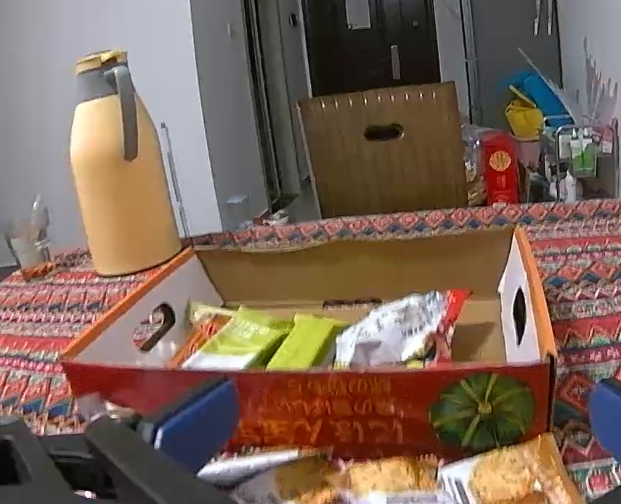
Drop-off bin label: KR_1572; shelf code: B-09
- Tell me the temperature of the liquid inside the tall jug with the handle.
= Can't tell from the photo.
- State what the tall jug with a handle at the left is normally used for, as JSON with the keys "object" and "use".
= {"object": "jug", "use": "keeping drinks hot or cold and pouring them"}
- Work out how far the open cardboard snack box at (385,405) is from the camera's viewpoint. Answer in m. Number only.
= 0.29
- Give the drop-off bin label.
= KR_1572
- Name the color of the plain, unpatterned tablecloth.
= It isn't plain; it's patterned, mostly red.
